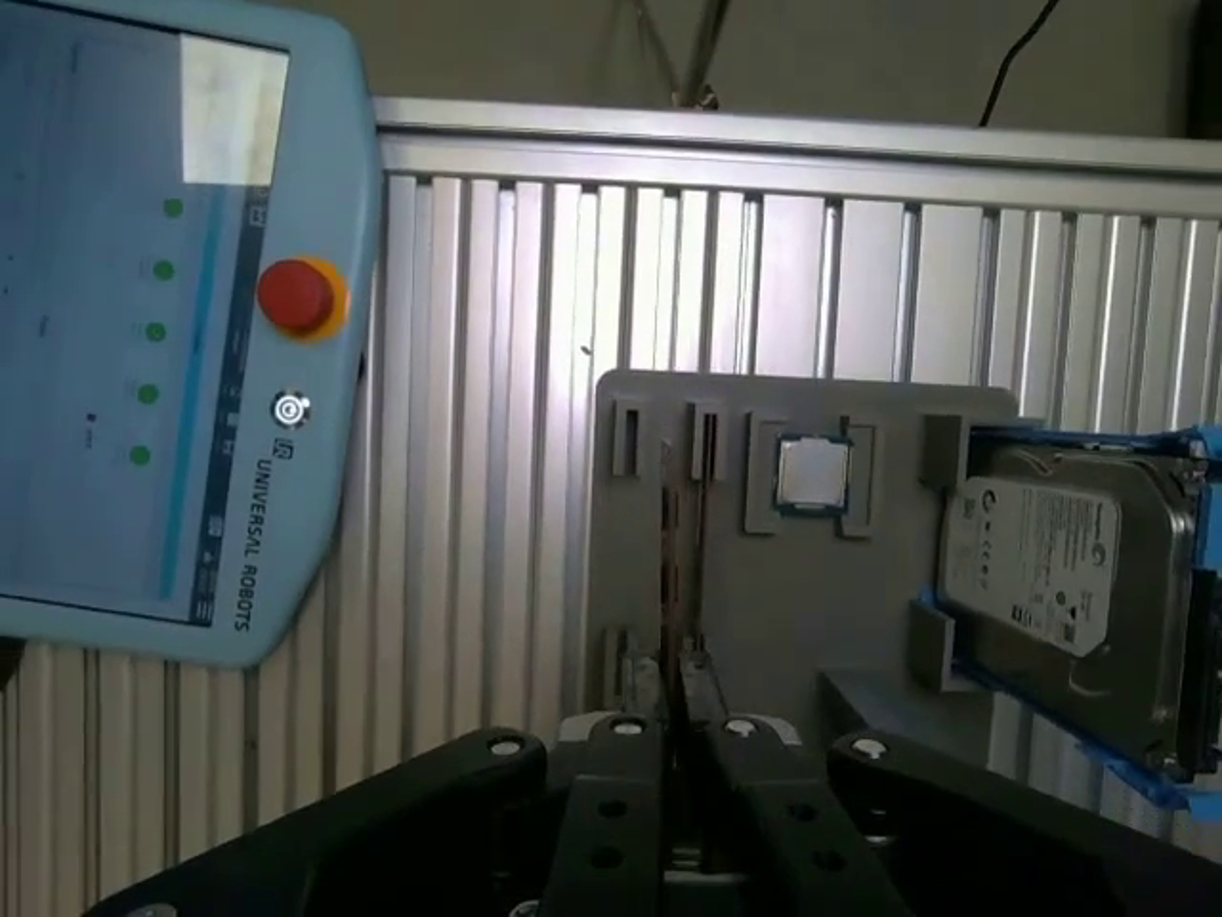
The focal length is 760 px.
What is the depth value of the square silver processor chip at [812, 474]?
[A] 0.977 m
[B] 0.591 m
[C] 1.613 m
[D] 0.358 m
[D] 0.358 m
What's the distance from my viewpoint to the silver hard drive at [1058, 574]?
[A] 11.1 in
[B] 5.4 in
[A] 11.1 in
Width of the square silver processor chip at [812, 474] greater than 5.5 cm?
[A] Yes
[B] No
[B] No
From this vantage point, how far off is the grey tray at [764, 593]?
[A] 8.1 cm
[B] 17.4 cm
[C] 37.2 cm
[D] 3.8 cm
[C] 37.2 cm
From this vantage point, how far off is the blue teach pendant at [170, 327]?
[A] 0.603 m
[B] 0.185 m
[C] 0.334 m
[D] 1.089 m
[C] 0.334 m
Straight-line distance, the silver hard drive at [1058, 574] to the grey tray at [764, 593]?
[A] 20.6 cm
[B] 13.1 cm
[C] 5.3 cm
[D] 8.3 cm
[B] 13.1 cm
